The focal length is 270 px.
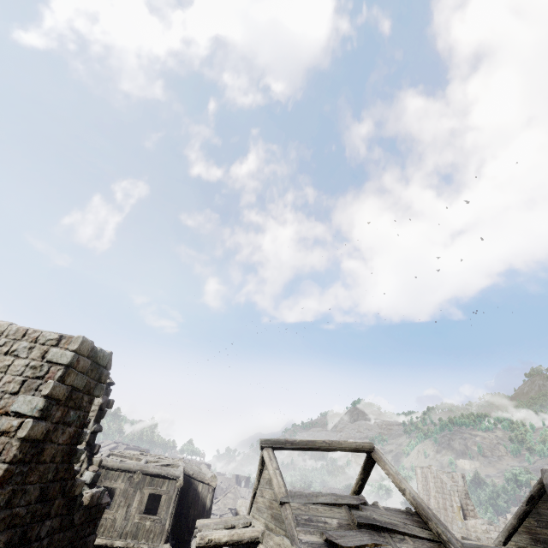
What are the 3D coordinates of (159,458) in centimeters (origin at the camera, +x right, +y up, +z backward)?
(-855, -1379, -2048)

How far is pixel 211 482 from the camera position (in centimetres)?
1742

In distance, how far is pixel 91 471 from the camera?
10.3 metres

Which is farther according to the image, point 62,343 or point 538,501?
point 538,501

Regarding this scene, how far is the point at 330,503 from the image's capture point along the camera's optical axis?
8.62m

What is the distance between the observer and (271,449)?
1147 cm

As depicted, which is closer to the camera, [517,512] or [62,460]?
[62,460]

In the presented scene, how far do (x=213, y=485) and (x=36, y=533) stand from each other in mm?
12679

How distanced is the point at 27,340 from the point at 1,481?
10.3 ft

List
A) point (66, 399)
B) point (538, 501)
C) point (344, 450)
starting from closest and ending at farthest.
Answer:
point (66, 399)
point (344, 450)
point (538, 501)

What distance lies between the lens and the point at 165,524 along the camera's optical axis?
1412cm

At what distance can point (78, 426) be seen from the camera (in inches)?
308

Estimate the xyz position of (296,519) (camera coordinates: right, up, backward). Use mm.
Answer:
(644, -6960, -7773)

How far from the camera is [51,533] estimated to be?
7.45 meters

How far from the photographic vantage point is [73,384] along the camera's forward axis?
7301 mm

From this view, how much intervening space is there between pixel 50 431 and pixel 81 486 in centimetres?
296

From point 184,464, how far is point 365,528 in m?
15.8

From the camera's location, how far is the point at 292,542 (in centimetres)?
717

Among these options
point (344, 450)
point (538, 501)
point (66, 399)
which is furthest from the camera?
point (538, 501)

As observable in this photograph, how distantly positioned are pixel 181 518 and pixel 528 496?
61.5 feet

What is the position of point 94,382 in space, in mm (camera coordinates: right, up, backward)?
(-5386, -3252, -8227)

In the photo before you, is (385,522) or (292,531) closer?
(292,531)

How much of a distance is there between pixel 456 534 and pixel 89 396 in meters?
37.8
